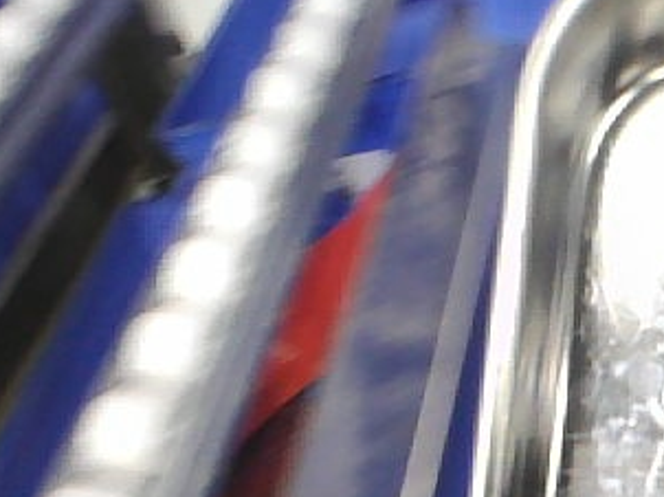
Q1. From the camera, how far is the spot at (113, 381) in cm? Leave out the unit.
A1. 38.3

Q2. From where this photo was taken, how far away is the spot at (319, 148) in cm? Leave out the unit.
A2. 46.4

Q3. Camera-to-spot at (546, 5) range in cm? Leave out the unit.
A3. 42.0

